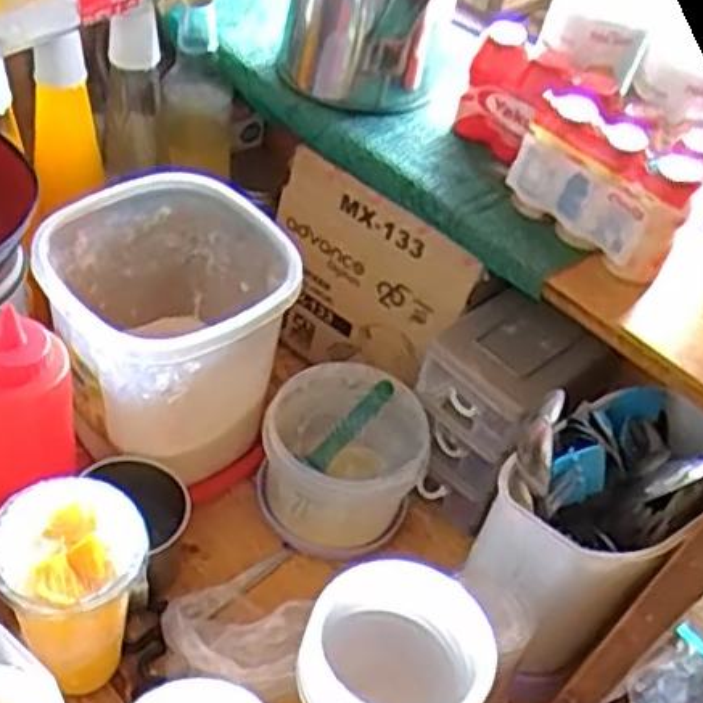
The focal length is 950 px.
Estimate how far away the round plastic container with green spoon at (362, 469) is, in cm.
72.0
